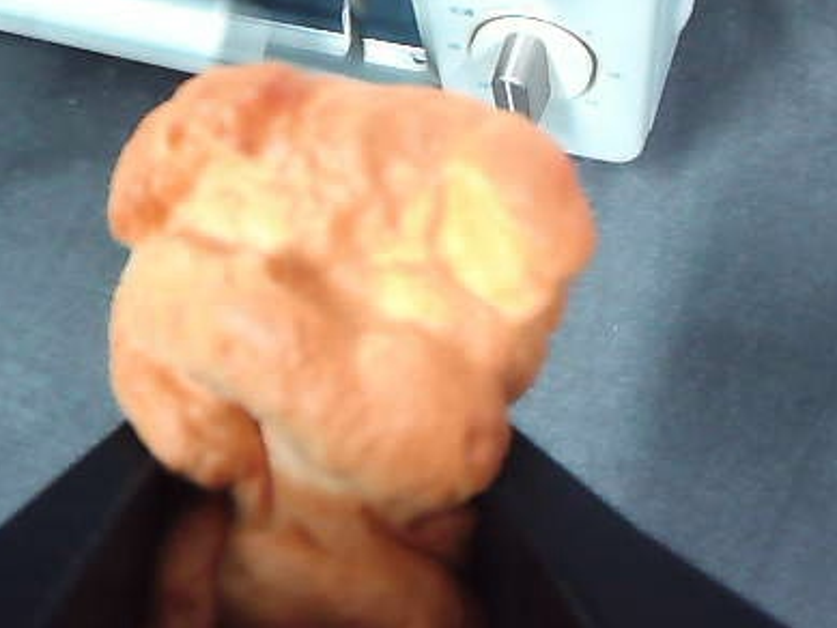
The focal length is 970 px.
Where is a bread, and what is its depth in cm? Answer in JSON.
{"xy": [358, 254], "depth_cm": 9.4}
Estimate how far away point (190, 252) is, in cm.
9.5
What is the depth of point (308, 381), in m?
0.087
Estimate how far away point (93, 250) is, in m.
0.382
